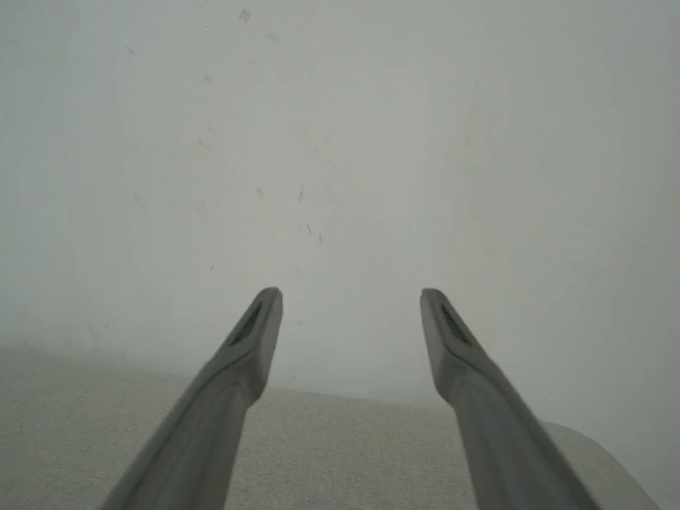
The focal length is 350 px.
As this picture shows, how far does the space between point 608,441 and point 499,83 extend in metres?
0.593

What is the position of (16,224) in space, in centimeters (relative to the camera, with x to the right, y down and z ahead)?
(-57.7, -5.5, 63.6)

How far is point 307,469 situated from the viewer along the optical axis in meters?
0.314

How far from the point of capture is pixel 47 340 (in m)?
0.676

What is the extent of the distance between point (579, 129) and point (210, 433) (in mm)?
572

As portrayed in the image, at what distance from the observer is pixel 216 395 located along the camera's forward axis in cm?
6.9

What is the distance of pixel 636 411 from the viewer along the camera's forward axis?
1.693 feet

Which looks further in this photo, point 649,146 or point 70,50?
point 70,50

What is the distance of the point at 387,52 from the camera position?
48.8 cm

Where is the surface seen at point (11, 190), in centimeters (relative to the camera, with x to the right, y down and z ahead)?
(-57.3, -11.3, 62.5)

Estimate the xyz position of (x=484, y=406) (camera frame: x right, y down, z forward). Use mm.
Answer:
(29, 30, 67)

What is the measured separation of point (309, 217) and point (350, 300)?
5.79 inches

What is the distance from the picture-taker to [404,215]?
524mm

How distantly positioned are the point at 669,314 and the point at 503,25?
482 mm

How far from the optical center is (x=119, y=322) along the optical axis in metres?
0.641

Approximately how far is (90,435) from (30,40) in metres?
0.615

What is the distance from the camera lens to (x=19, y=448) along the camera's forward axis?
0.297m

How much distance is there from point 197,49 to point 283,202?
0.806 feet

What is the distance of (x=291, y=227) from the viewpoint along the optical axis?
555mm
